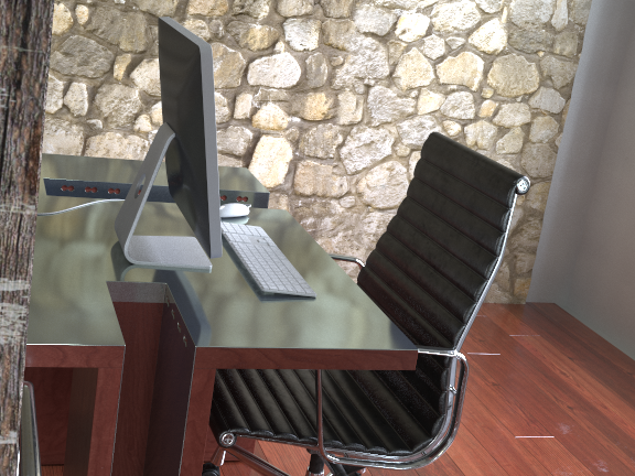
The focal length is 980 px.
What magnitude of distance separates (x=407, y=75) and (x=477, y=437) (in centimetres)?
151

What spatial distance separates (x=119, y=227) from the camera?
6.82 ft

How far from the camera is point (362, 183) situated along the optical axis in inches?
158

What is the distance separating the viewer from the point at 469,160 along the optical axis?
7.23ft

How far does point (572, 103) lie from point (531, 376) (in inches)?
49.5

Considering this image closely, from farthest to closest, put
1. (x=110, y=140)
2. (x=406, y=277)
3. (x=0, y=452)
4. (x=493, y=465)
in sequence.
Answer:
(x=110, y=140)
(x=493, y=465)
(x=406, y=277)
(x=0, y=452)

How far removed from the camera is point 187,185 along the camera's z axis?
76.3 inches

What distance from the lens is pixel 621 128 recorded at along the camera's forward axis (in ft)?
13.9

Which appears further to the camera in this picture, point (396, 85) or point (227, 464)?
point (396, 85)

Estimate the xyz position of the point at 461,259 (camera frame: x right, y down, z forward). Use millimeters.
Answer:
(313, 46, 2151)

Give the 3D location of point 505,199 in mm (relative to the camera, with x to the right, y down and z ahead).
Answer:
(389, -80, 2042)

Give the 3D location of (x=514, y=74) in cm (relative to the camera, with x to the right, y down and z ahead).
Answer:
(81, -68, 406)

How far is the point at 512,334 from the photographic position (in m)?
4.06

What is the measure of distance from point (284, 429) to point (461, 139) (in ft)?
7.66

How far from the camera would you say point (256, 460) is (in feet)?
8.16

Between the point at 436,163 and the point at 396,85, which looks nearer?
the point at 436,163

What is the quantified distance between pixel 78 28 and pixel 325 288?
1.87 meters

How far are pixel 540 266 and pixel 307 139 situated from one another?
130cm

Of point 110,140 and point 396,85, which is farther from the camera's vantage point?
point 396,85

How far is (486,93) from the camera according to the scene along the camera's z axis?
4057 mm

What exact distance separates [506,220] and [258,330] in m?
0.60

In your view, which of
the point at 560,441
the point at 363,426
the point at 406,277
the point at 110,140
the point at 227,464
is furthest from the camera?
the point at 110,140

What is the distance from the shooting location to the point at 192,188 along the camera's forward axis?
192 centimetres
